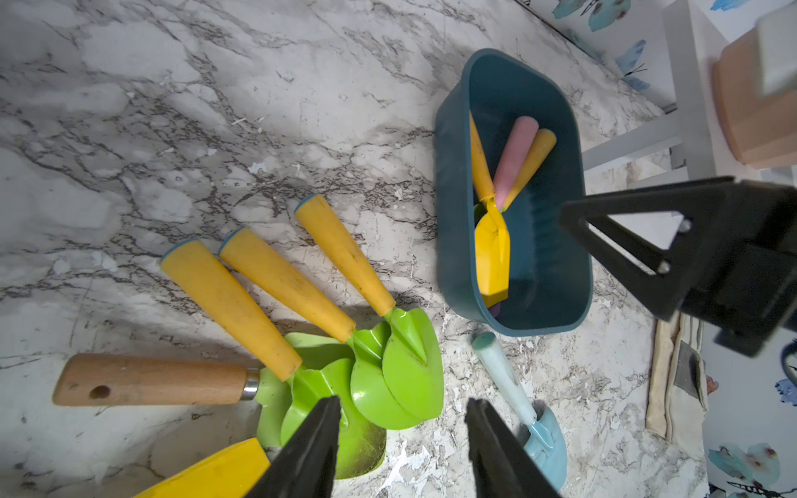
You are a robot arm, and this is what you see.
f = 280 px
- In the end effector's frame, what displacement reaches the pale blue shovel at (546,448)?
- 6.2 inches to the right, 8.9 inches down, 4.7 inches forward
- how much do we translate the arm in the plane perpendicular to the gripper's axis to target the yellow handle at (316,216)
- 2.4 inches to the left, 0.7 inches up
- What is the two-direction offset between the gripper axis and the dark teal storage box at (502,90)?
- 4.2 inches to the right, 3.9 inches up
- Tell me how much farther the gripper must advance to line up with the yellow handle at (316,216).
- ~5.2 inches
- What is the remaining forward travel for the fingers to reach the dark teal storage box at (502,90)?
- ~11.0 inches
